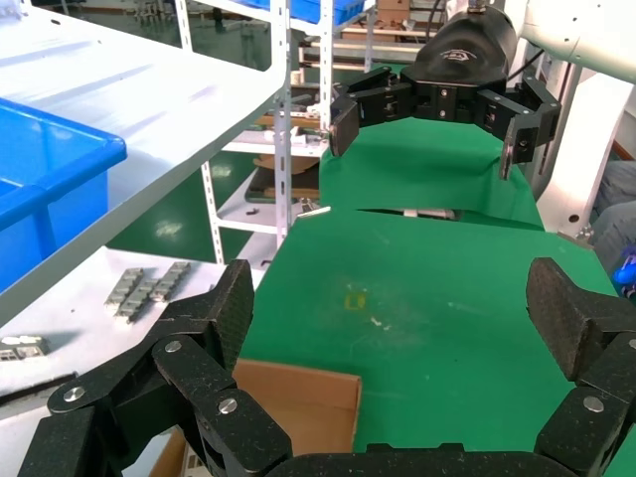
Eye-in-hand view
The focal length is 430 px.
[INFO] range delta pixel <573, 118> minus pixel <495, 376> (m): 1.230
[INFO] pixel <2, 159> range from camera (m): 0.403
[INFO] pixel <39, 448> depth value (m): 0.085
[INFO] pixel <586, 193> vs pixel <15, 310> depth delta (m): 1.656
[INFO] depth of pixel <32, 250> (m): 0.299
